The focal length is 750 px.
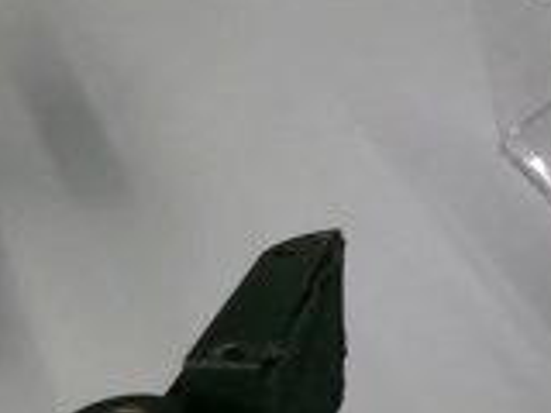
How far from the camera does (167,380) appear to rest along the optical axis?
0.263 metres

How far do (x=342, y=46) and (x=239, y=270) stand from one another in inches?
4.28

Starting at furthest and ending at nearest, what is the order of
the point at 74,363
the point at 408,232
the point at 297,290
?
the point at 74,363, the point at 408,232, the point at 297,290

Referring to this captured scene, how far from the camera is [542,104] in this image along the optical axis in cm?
20.5

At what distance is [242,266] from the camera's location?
0.910 ft

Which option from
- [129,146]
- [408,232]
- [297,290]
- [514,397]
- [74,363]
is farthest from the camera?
[129,146]

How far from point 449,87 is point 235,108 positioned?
8.9 centimetres

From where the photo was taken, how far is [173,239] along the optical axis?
0.970ft

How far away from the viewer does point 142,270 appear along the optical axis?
0.293 metres

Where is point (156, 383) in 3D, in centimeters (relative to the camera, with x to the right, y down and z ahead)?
(-3.8, 6.0, 26.4)

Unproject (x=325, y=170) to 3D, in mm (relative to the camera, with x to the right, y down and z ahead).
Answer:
(20, -14, 287)

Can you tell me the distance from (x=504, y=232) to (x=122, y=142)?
16.8 centimetres

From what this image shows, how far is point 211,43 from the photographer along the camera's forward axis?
350mm

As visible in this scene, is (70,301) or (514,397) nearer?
(514,397)

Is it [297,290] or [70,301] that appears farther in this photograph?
[70,301]

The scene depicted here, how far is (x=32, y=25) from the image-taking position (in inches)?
15.70

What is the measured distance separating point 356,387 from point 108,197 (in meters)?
0.136

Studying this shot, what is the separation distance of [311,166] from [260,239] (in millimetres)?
35

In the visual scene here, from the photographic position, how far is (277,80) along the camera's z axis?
1.060 ft

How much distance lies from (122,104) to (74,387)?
0.128m

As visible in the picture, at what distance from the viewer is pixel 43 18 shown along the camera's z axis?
1.311 feet

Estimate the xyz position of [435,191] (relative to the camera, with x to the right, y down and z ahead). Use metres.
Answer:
(0.057, -0.006, 0.264)

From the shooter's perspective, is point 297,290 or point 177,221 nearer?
point 297,290
